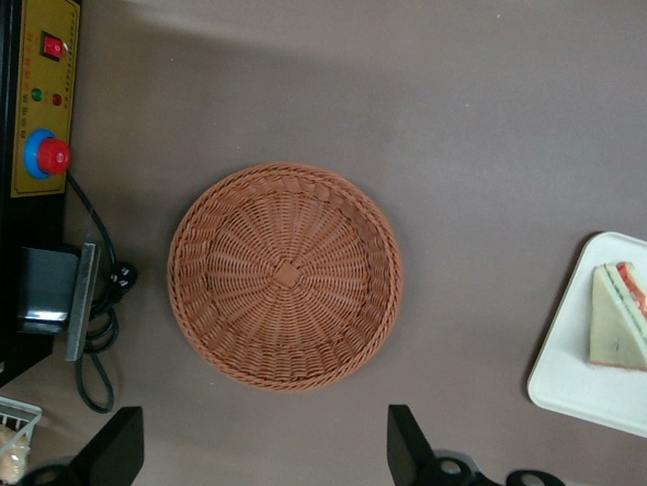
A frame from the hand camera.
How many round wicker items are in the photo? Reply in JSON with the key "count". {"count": 1}
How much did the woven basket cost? I can't tell its price from the photo.
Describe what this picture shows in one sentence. A round reddish-brown wicker basket sits on a grey surface, with a white tray holding a sandwich-like wedge on the right and a black machine with a yellow control panel and a cable on the left.
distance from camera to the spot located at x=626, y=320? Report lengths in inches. about 21 inches
